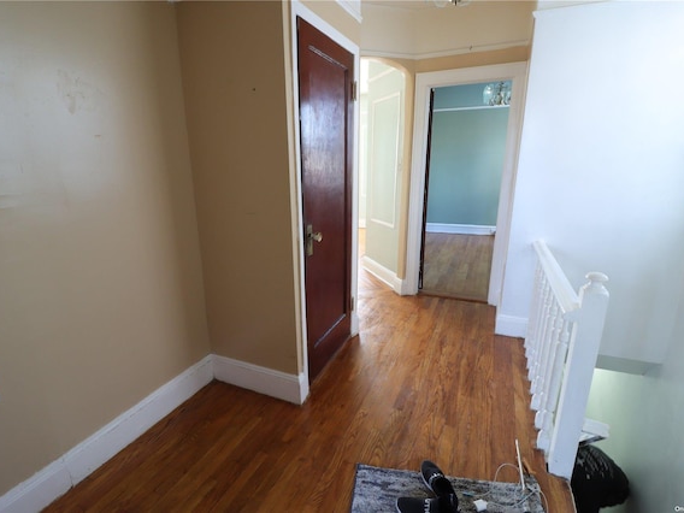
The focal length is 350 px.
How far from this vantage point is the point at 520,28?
2781mm

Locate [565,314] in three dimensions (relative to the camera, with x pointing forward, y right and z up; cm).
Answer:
(144, 90, -24)

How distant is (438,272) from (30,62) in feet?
13.3

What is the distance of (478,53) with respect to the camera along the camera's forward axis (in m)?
2.93

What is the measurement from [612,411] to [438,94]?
518 cm

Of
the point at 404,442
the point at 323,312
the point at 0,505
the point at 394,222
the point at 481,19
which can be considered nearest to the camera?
the point at 0,505

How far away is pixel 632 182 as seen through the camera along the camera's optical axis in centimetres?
228

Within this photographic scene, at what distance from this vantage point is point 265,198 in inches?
69.6

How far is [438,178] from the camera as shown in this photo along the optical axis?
6.51 metres

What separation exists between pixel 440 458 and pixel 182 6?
8.24 feet

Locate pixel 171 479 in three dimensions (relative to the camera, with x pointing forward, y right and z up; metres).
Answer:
(1.51, -0.75, -0.98)

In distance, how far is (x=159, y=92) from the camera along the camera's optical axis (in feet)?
5.53

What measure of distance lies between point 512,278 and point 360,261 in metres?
2.17

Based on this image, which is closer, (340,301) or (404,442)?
(404,442)

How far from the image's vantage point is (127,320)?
5.36ft

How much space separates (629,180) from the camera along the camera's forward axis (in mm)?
2286

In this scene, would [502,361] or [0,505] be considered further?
[502,361]

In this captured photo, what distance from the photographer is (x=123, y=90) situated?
1519mm

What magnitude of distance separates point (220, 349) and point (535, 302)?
207 centimetres

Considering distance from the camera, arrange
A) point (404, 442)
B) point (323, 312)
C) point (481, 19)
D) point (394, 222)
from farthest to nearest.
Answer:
1. point (394, 222)
2. point (481, 19)
3. point (323, 312)
4. point (404, 442)

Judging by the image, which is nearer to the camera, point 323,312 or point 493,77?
point 323,312

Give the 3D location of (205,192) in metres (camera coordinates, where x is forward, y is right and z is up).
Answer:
(1.90, -0.75, 0.35)

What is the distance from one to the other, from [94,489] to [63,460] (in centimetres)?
18
